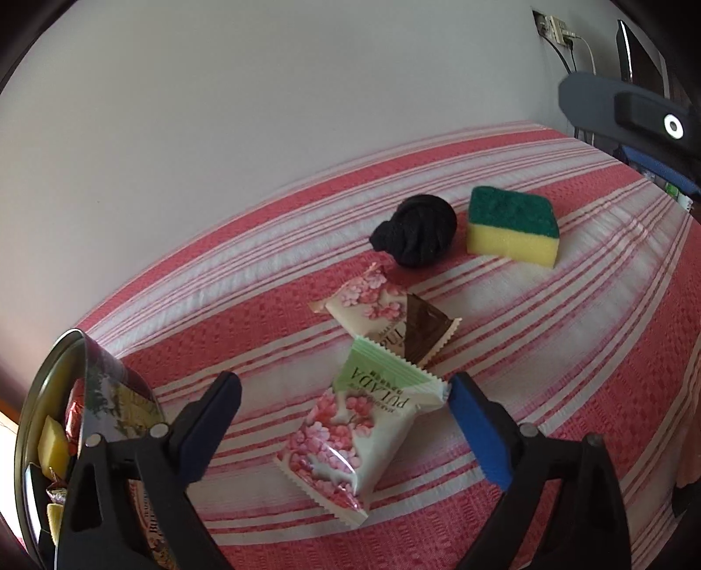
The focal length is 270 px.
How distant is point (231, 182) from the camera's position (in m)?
0.312

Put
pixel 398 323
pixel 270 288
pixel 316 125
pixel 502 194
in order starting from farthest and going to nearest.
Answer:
pixel 316 125 > pixel 270 288 > pixel 502 194 > pixel 398 323

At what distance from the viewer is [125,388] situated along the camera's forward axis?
0.118 meters

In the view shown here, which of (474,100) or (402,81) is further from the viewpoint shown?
(474,100)

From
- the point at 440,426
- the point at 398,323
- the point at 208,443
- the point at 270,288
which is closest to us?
the point at 208,443

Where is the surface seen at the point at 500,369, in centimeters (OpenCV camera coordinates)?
(7.8, 3.5, 11.3)

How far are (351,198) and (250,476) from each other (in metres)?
0.255

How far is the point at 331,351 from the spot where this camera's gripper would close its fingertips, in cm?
2.2

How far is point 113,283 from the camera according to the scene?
1.064 feet

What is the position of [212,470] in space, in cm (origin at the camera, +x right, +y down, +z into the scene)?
(-7.4, 9.7, 11.6)

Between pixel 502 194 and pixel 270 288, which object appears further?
pixel 270 288

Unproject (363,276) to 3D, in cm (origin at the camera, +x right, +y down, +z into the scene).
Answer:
(1.2, -1.3, 15.4)

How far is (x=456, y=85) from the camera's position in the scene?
29.3cm

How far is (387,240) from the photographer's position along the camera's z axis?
0.514 feet

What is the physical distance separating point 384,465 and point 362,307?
79 millimetres

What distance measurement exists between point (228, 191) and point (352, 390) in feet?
1.061

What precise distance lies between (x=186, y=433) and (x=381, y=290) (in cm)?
11.5

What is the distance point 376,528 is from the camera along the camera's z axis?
8.2 centimetres

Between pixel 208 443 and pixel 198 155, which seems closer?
pixel 208 443

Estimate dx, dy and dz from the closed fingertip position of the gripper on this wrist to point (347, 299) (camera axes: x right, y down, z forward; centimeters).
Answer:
(0.3, -3.4, 1.5)

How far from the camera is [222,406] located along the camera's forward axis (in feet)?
0.294

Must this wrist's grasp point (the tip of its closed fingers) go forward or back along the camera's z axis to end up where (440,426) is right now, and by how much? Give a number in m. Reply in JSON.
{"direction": "back", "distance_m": 0.025}

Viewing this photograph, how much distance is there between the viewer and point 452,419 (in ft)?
0.348

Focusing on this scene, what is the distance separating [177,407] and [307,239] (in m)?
0.175

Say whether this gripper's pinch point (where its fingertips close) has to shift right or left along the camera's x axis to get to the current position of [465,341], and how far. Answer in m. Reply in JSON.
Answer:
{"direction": "right", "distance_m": 0.065}

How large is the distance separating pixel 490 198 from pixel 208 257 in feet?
0.920

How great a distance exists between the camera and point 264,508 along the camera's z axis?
0.098m
